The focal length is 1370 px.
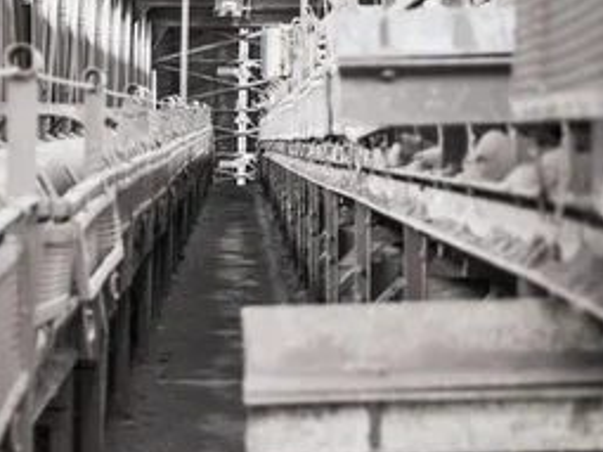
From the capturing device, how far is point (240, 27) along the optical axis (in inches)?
1133

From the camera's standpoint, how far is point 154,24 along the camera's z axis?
31644 mm

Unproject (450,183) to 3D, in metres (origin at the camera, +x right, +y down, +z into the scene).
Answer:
(0.53, -0.15, 4.91)

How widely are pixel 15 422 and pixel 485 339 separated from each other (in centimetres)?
148

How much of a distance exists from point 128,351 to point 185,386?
628 millimetres

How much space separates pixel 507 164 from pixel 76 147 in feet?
15.0

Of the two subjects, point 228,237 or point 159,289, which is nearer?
point 159,289

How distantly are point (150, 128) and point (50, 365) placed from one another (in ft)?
19.9

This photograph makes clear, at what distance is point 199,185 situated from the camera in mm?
23806

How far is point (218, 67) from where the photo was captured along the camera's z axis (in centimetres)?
3036

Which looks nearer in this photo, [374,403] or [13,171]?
[374,403]

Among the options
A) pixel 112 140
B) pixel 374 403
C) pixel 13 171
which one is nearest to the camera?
pixel 374 403

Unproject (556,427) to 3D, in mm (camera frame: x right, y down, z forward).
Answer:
(579, 455, 3160)

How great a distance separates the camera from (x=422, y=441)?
3.15 meters

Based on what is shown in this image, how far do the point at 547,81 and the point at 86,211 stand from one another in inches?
101

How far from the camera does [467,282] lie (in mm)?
6139

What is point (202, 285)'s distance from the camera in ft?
54.4

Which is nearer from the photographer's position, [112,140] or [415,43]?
[415,43]

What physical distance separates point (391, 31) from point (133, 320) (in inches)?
287

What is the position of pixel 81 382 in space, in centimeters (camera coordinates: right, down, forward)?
(-118, 83, 734)

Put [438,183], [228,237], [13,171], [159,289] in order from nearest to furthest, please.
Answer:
[13,171], [438,183], [159,289], [228,237]

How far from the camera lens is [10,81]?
13.8 ft

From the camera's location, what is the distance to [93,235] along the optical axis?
18.9 ft
